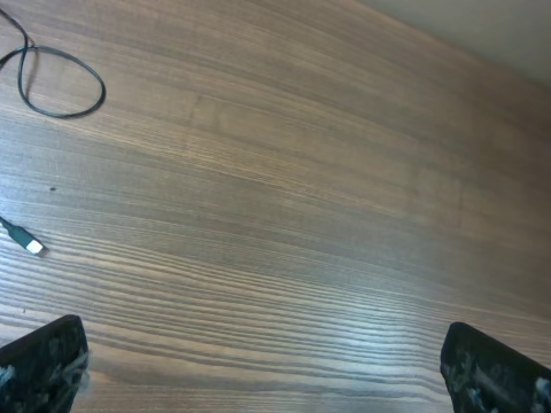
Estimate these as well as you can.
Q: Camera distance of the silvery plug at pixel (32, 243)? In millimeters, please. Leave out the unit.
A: 396
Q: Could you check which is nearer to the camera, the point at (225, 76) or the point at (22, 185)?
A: point at (22, 185)
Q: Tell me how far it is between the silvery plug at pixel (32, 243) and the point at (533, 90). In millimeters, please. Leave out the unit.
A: 965
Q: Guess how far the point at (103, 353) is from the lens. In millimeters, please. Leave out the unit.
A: 403
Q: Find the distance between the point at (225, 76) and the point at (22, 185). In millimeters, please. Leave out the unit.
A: 295
